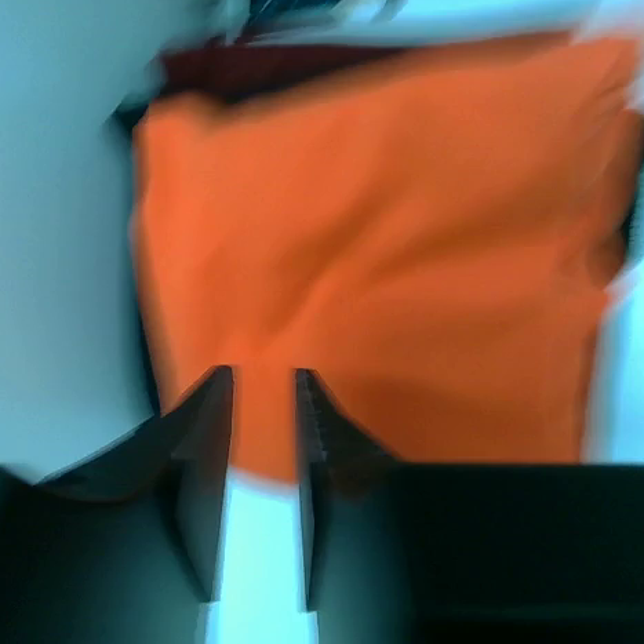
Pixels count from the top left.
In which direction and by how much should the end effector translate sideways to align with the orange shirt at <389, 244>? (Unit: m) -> 0.050 m right
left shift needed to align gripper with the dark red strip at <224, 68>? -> yes
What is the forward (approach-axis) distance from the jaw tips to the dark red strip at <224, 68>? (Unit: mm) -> 225 mm
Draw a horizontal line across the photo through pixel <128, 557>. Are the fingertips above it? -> yes
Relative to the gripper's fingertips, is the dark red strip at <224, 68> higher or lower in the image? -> higher
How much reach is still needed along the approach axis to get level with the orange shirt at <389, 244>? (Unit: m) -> 0.086 m
